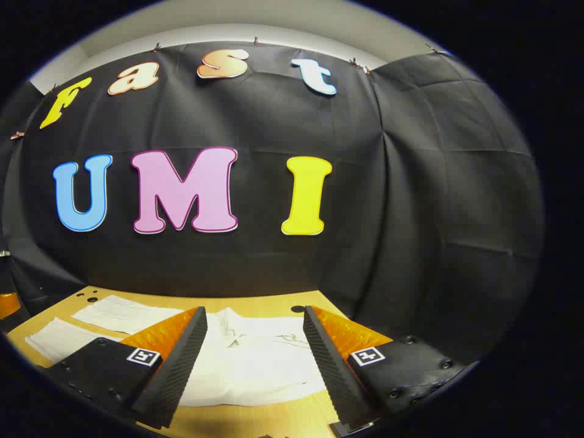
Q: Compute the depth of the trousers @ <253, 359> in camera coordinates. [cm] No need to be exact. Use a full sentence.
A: Looking through the camera, the trousers @ <253, 359> is about 33 centimetres away.
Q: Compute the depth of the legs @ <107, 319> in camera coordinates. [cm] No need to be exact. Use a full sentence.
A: Looking through the camera, the legs @ <107, 319> is about 31 centimetres away.
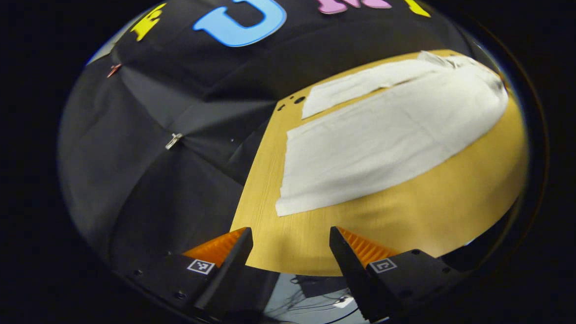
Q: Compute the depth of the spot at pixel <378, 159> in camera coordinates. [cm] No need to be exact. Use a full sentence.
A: Looking through the camera, the spot at pixel <378, 159> is about 22 centimetres away.
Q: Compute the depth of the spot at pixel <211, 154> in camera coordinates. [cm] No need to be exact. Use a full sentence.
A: Looking through the camera, the spot at pixel <211, 154> is about 70 centimetres away.
